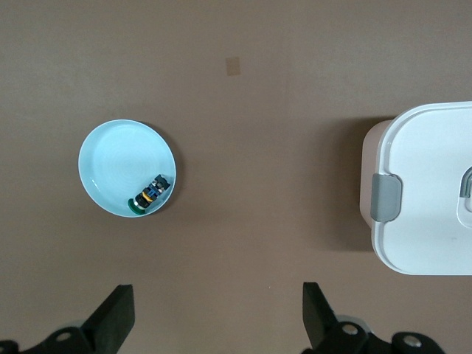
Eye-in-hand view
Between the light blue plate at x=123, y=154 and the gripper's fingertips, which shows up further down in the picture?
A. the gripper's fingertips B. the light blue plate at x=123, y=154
A. the gripper's fingertips
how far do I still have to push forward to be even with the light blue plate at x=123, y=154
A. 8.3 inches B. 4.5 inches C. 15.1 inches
C. 15.1 inches
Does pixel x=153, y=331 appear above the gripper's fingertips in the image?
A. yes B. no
B. no
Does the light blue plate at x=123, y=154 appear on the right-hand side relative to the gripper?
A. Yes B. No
B. No
